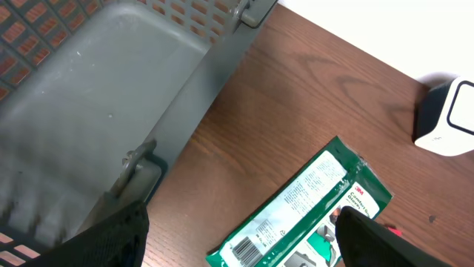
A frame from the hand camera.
Can you tell me how I should move the hand, sideways, vertically and forward or back, to get to the green packet? Answer in metres. Answer in a sentence. That's 0.067 m to the right, 0.223 m down and 0.181 m forward.
